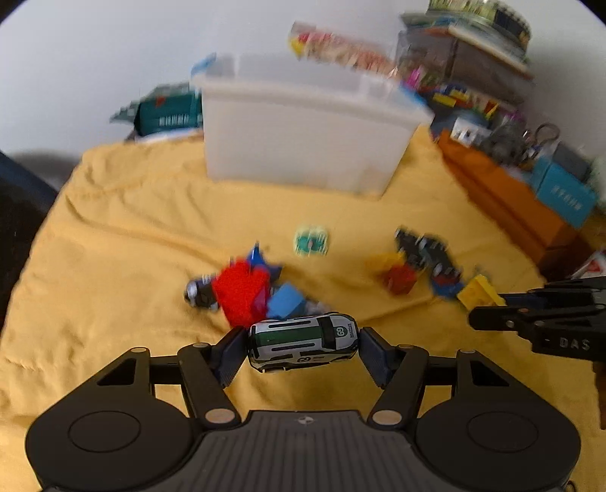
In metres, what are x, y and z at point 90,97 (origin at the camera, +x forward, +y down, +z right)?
(0.466, -0.437, -0.542)

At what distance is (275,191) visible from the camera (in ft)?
1.096

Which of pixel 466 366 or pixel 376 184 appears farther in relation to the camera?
pixel 376 184

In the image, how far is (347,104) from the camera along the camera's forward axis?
10.01 inches

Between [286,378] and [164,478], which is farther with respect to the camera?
[286,378]

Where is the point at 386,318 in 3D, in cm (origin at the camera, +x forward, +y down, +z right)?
(22.9, 4.2, 7.1)

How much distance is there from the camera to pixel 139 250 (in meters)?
0.228

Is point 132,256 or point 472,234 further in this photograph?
point 472,234

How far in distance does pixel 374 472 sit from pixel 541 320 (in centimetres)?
16.6

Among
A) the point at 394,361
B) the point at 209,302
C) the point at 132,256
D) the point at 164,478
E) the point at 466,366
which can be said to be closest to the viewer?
the point at 164,478

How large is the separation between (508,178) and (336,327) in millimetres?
431

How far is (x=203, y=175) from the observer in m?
0.325

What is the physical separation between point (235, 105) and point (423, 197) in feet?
0.983

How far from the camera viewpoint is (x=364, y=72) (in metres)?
0.360

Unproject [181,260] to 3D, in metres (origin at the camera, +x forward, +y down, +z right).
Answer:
(0.232, -0.007, -0.106)

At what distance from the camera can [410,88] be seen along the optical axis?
464 millimetres

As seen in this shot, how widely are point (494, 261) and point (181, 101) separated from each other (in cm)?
57.4

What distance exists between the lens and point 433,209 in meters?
0.379

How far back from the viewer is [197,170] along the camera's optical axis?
327 mm

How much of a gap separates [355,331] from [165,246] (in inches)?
7.46

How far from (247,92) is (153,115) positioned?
0.311 metres

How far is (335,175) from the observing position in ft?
1.118

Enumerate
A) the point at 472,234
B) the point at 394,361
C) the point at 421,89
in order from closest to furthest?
1. the point at 394,361
2. the point at 472,234
3. the point at 421,89
